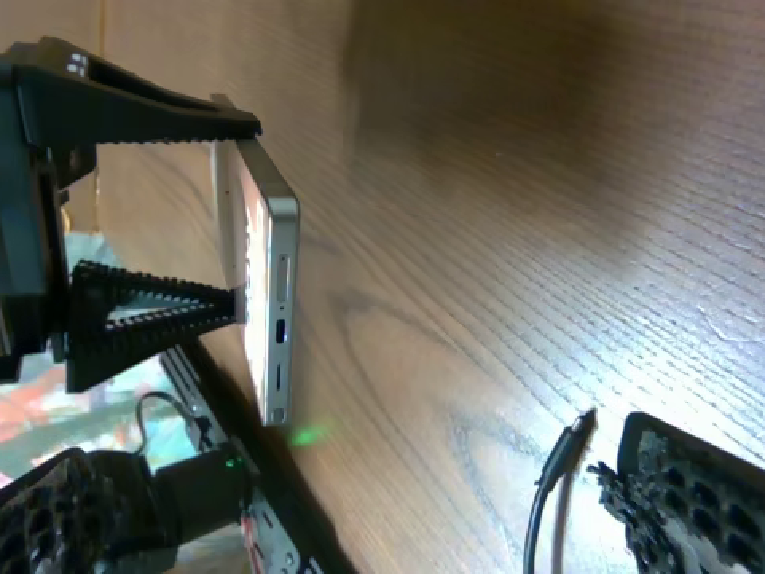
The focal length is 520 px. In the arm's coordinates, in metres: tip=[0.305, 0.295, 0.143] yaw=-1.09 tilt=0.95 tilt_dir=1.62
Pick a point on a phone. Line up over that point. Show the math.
Phone: pixel (263, 188)
Where the gripper would land: (665, 358)
Error right in the picture: about -0.050 m
Error up in the picture: about 0.056 m
Picture right, in the arm's axes = (cos(yaw), sin(yaw)) = (cos(-1.09), sin(-1.09)) = (0.462, -0.887)
Picture up, in the arm's axes = (-sin(yaw), cos(yaw)) = (0.887, 0.462)
Move = error right * picture right + error up * picture up = -0.050 * (0.462, -0.887) + 0.056 * (0.887, 0.462) = (0.027, 0.070) m
New position = tip + move = (0.305, 0.295) + (0.027, 0.070) = (0.332, 0.365) m
Length of the move = sqrt(0.027^2 + 0.070^2) = 0.075 m
Lined up before the move (within 0.02 m)? 0.075 >= 0.02, so no
